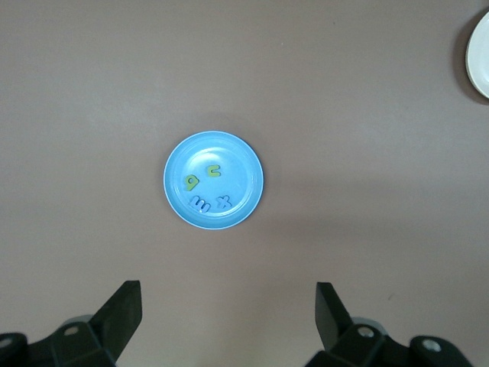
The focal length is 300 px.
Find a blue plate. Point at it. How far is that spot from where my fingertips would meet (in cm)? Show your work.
Where the fingertips would meet: pixel (228, 298), depth ~ 16.4 cm
Blue plate: pixel (212, 175), depth ~ 61.1 cm
Forward = object depth - fingertip depth = 61.1 - 16.4 = 44.7 cm
Right of the fingertips ~ -6.0 cm
Down from the fingertips ~ -8.6 cm
Straight-line distance = sqrt(forward**2 + right**2 + down**2) = sqrt(44.7**2 + (-6.0)**2 + (-8.6)**2) = 45.9 cm
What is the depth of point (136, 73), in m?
0.58
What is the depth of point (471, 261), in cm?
67.1
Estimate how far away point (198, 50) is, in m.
0.58
